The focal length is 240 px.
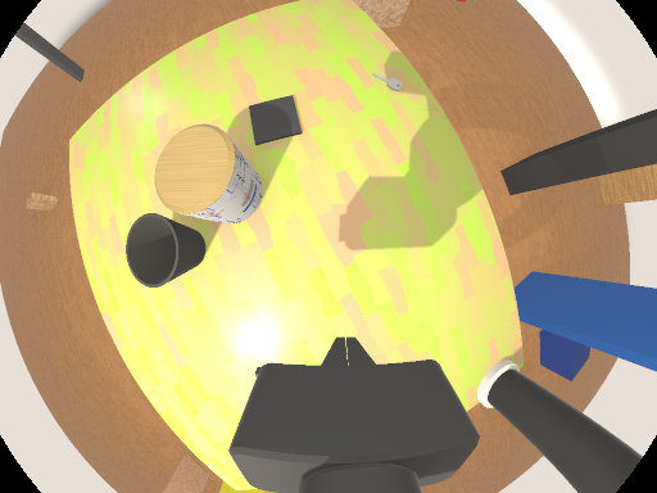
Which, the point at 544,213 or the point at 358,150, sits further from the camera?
the point at 544,213

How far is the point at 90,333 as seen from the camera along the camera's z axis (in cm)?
103.8

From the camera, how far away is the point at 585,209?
130.9cm

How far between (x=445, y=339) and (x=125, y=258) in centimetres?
46.6

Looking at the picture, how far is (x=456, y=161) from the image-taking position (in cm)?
27.6

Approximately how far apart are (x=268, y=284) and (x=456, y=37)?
227.9 cm

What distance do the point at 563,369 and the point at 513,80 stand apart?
243.5 centimetres

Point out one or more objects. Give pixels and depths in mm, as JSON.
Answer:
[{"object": "tile", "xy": [275, 120], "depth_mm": 253}, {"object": "can", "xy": [207, 176], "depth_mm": 149}, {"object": "cup", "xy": [159, 249], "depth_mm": 224}, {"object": "key", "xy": [390, 82], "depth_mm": 265}]

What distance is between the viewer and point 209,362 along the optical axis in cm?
25.9

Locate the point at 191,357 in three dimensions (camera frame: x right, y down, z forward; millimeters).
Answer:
(-185, 150, 257)

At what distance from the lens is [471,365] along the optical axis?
284 mm

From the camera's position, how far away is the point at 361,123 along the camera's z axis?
266 mm

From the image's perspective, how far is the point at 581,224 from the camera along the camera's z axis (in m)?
1.30

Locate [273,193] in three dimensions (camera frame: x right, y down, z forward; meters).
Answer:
(-0.063, -0.061, 0.261)

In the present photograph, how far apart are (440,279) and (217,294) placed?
0.914ft

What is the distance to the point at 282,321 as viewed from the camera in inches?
10.41

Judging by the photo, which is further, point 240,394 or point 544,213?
point 544,213

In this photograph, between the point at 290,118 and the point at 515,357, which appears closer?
the point at 290,118
